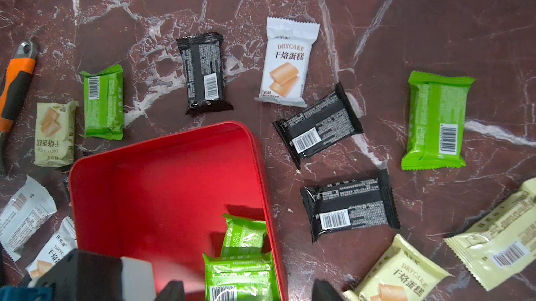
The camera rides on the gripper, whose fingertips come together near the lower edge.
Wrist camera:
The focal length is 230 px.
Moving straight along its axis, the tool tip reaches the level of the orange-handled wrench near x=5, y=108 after 22.6 cm.
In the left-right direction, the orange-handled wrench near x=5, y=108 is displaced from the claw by 31.1 cm left.
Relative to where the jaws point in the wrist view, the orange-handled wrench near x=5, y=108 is 1.2 cm up.
